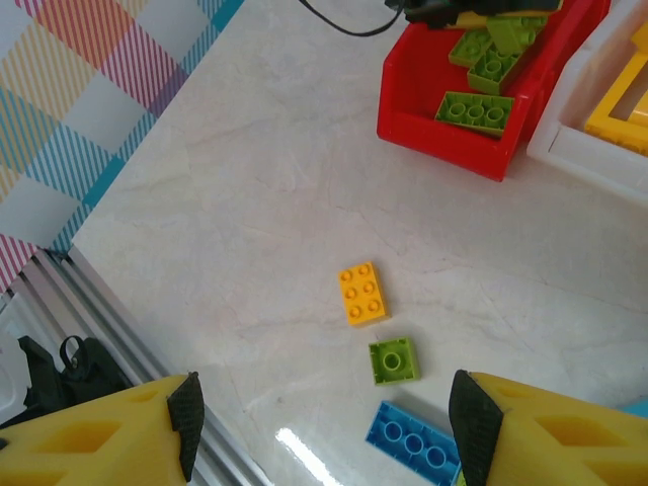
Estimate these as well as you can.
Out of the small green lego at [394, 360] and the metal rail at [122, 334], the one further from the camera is the metal rail.
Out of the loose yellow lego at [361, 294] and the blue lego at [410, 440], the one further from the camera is the loose yellow lego.
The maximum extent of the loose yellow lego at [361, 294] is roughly 4.8 cm.
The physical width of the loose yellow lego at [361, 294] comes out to 3.3 cm.
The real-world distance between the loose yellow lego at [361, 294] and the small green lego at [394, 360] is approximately 5.9 cm.
